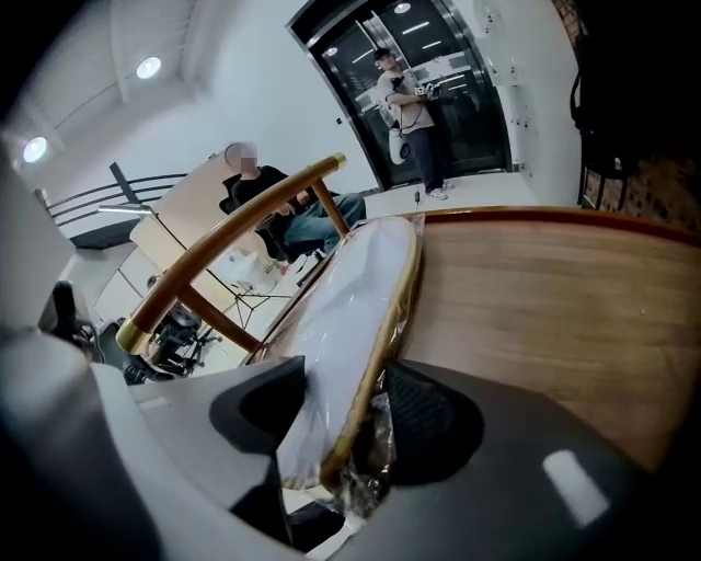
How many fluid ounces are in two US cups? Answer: 16 US fluid ounces
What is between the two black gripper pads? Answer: a long white item in clear plastic
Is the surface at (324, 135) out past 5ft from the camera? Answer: yes
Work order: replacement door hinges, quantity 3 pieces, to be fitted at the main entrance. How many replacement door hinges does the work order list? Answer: 3 pieces
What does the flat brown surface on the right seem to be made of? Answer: It seems to be made of wood.
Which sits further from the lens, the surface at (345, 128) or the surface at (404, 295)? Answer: the surface at (345, 128)
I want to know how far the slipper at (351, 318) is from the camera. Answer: about 0.4ft
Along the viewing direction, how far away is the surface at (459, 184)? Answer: about 5.5ft
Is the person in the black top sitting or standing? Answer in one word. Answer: Sitting
